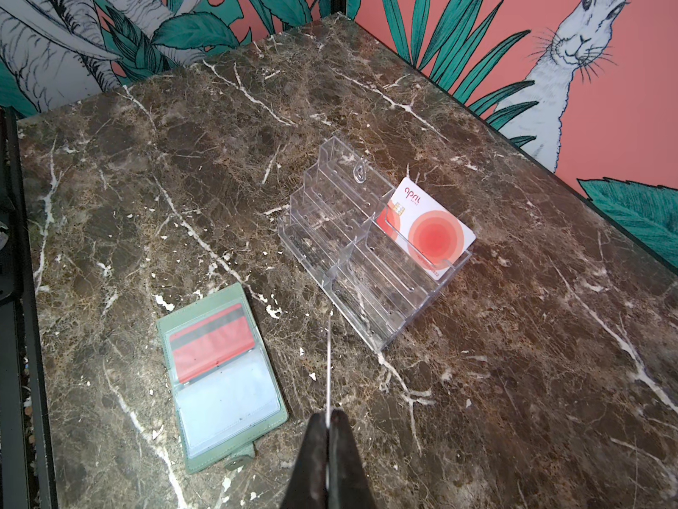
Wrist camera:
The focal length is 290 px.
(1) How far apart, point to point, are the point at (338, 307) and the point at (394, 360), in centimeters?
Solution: Approx. 8.4 centimeters
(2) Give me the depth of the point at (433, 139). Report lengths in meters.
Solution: Approx. 0.491 meters
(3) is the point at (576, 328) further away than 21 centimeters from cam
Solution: Yes
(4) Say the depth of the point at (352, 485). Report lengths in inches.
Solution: Approx. 2.4 inches
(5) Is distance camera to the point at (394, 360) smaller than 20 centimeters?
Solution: No
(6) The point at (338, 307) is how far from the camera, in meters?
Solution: Approx. 0.344 meters
